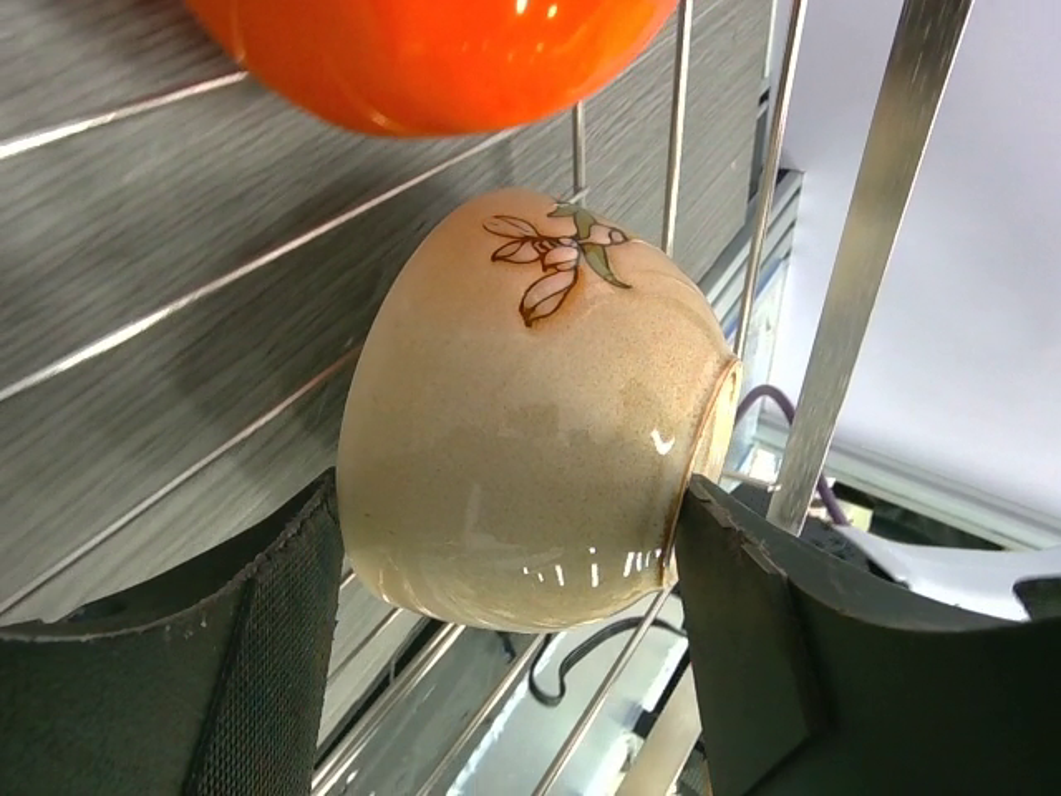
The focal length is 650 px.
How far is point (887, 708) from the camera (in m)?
0.063
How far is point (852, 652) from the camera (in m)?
0.069
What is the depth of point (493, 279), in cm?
13.0
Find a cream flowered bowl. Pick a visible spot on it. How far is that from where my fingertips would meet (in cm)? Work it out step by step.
Where the fingertips would meet: at (517, 481), depth ≈ 14.9 cm
Cream flowered bowl: at (547, 380), depth ≈ 12.4 cm
Forward = object depth - fingertip depth = 12.4 - 14.9 = -2.5 cm
Right of the fingertips ≈ 0.6 cm
Down from the fingertips ≈ -2.2 cm
Total distance = √(forward² + right² + down²) = √((-2.5)² + 0.6² + (-2.2)²) = 3.4 cm
